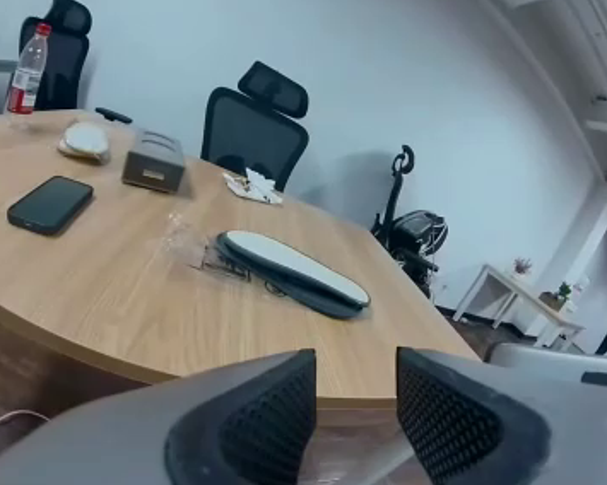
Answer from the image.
lens-to-spot at (x=424, y=219) distance:
1.6 metres
the spot at (x=551, y=48) depth (from camera):
1.3 metres
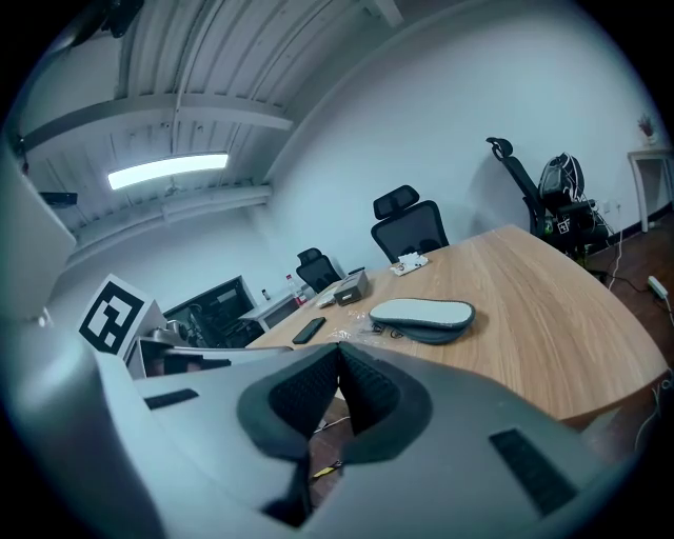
lens-to-spot at (x=474, y=279) distance:
0.4 metres
the spot at (x=294, y=135) depth (from camera):
1.7 metres
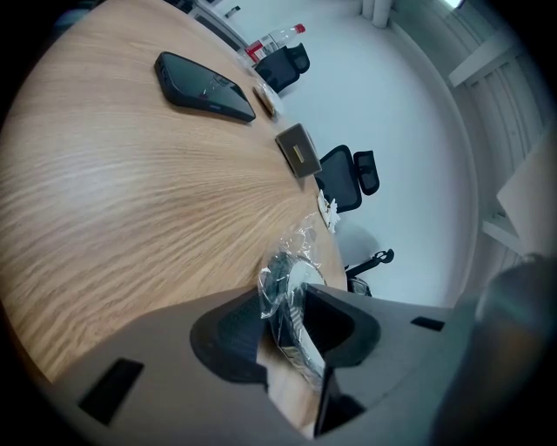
lens-to-spot at (x=372, y=111) distance:
0.9 metres
the spot at (x=387, y=295) depth (from camera):
1.4 metres
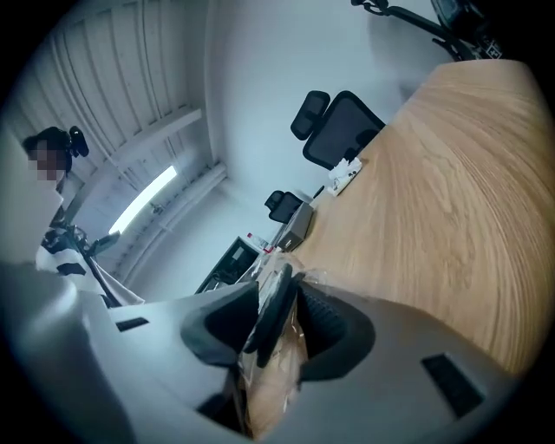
lens-to-spot at (x=318, y=221) distance:
0.5 metres
the spot at (x=180, y=222) depth (from camera):
2.6 metres
